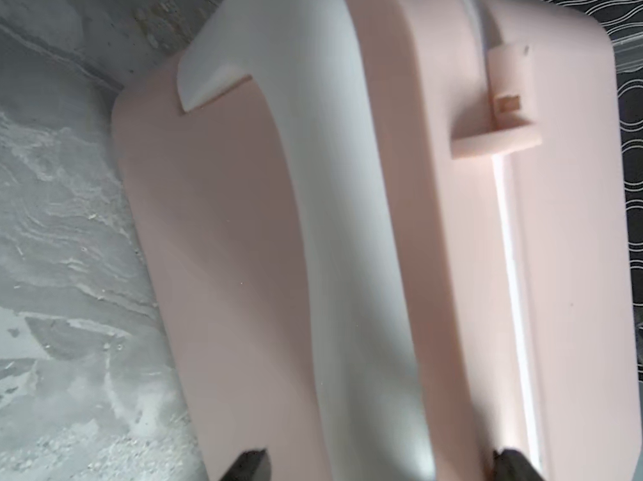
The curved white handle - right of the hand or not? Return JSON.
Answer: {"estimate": false}
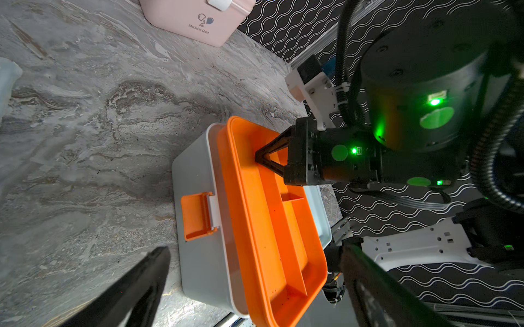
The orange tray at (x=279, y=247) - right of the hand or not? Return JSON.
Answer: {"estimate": true}
